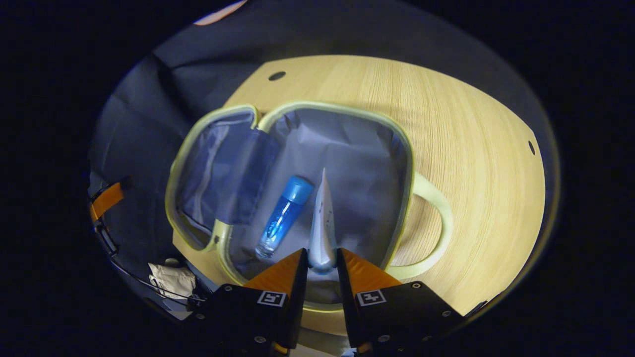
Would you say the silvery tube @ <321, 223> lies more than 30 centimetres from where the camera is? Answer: No
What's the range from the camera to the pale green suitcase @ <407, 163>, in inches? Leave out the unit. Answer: 6.2
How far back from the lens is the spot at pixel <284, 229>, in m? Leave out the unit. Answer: 0.213
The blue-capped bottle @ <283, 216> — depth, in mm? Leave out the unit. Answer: 209
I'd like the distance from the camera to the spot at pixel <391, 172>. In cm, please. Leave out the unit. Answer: 20.4
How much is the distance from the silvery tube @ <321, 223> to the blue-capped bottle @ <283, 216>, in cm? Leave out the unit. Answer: 8.8
